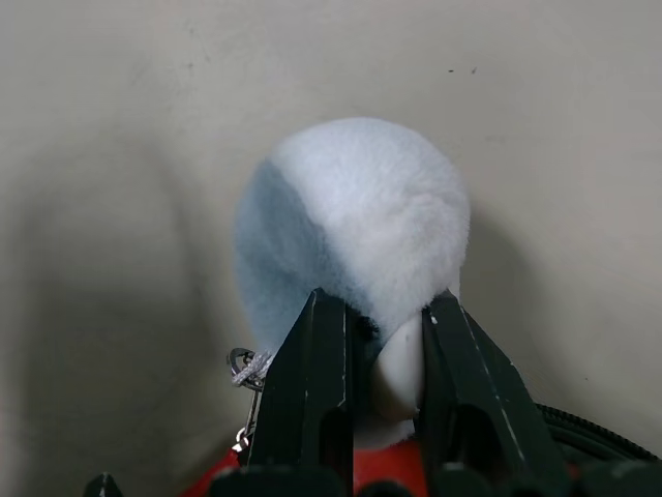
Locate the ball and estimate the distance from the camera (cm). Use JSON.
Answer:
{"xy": [357, 223], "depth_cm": 7.7}

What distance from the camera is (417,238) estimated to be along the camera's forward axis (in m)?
0.077

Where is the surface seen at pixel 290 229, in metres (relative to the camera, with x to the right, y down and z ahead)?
(-0.007, -0.004, 0.086)

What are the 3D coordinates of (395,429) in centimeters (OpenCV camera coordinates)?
(1.3, 3.5, 7.8)

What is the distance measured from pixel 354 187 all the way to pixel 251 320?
4.7 centimetres

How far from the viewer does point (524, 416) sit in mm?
60

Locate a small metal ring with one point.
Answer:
[242,363]

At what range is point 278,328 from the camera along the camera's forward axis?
3.83 inches

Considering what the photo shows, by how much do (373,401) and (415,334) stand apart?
0.015 metres

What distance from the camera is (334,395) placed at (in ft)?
0.202

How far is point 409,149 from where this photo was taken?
0.276 ft

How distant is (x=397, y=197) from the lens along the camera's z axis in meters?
0.079

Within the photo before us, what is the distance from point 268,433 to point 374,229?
0.128ft

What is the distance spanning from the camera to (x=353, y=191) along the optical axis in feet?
0.261

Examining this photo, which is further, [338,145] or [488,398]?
[338,145]

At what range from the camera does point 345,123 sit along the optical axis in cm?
9.1
